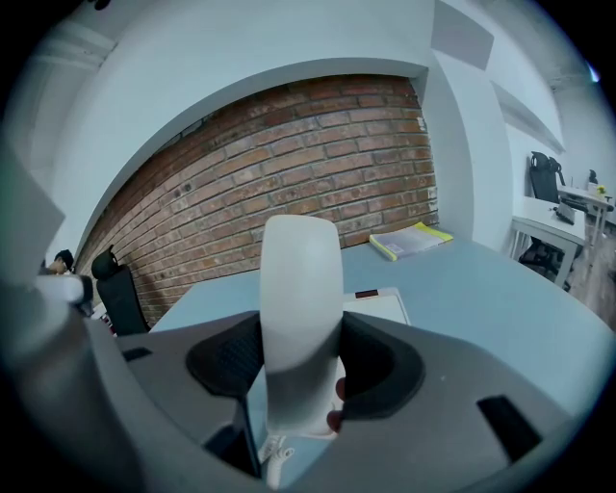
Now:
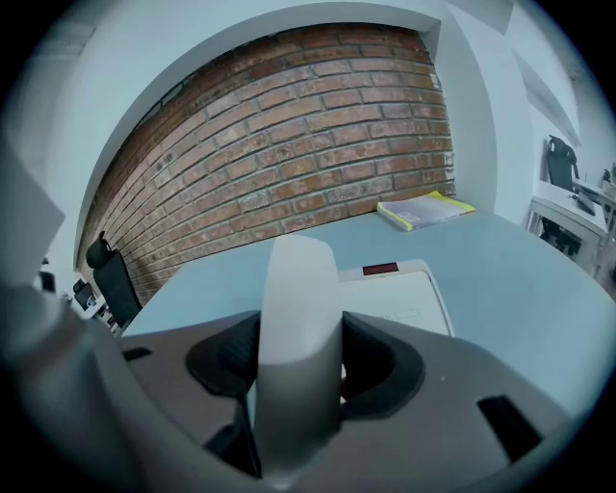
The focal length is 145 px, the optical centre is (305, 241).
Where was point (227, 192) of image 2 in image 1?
[242, 223]
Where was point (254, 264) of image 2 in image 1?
hidden
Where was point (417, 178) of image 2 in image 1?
[403, 213]
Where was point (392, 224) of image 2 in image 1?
[381, 255]
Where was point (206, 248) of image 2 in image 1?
[217, 271]
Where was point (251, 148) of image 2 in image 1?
[265, 189]
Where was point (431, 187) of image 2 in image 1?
[416, 219]
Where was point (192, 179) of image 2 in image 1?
[210, 210]
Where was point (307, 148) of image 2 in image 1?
[311, 191]
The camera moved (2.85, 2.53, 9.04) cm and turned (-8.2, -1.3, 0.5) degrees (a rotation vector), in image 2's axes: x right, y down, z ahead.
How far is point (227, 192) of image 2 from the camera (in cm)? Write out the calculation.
Match in image 1: (242, 223)
Lens distortion: too large to triangulate
Estimated depth ≈ 46.8 cm
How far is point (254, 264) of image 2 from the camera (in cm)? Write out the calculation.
Match in image 1: hidden, so can't triangulate
Estimated depth ≈ 40.5 cm
